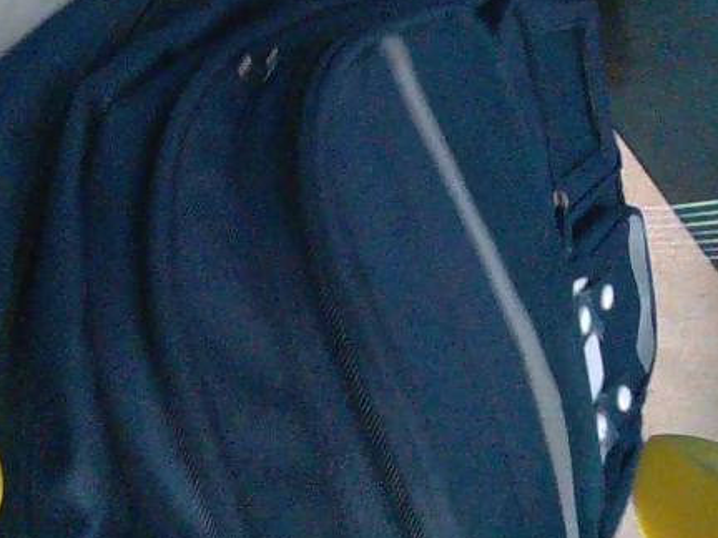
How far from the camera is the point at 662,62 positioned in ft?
1.587

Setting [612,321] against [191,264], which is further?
[612,321]

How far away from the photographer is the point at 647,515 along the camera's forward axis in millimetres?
96

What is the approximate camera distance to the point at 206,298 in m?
0.159

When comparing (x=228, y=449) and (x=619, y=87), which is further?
(x=619, y=87)

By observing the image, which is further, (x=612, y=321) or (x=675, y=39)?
(x=675, y=39)

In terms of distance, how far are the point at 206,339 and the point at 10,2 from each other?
142 mm

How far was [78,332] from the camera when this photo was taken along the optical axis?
15.9cm

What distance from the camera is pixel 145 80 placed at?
0.179m

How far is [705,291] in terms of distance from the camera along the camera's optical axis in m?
0.713

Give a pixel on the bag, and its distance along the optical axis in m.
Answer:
[324, 246], 0.158 m

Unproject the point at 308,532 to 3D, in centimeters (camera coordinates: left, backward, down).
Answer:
(1.2, -15.8, 6.3)

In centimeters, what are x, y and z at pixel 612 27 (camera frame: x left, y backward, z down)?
(-18.0, -46.4, -17.2)

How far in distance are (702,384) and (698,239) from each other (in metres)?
0.147

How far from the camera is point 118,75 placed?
0.175 metres

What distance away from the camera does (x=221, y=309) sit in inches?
6.27

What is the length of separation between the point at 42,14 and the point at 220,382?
0.491 ft

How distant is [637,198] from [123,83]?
52.1 cm
